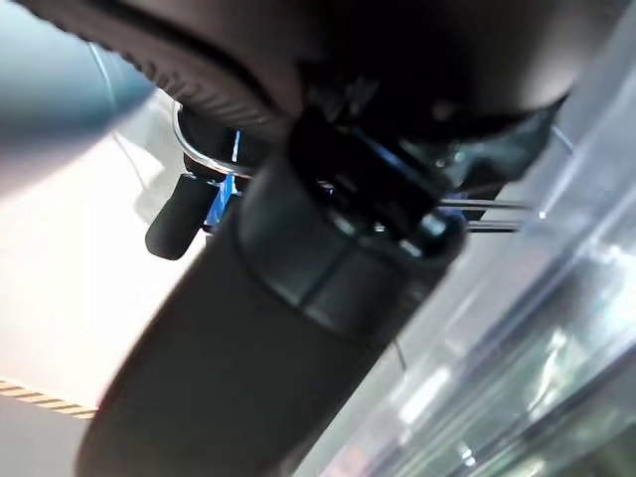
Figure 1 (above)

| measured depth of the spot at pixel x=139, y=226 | 60 cm. |
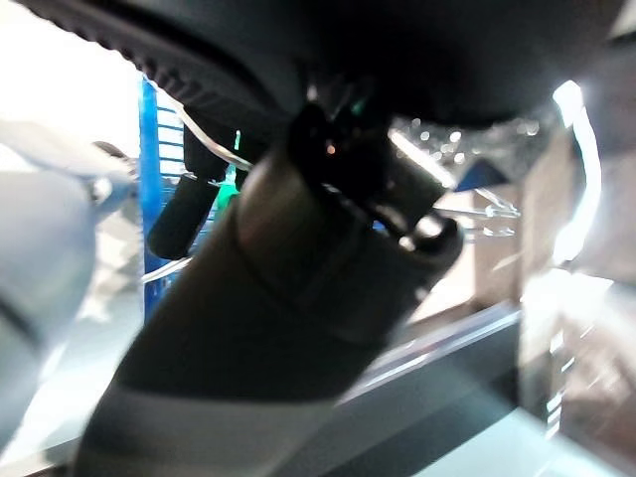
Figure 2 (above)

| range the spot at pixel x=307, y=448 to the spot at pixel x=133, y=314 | 36 cm. |
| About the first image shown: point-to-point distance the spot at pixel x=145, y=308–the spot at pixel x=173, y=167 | 38 cm. |
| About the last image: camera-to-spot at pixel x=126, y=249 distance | 45 cm. |
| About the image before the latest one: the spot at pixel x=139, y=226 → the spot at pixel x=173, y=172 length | 14 cm. |
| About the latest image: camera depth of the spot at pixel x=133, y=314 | 47 cm. |
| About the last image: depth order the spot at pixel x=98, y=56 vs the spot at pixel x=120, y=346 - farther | The spot at pixel x=120, y=346. |
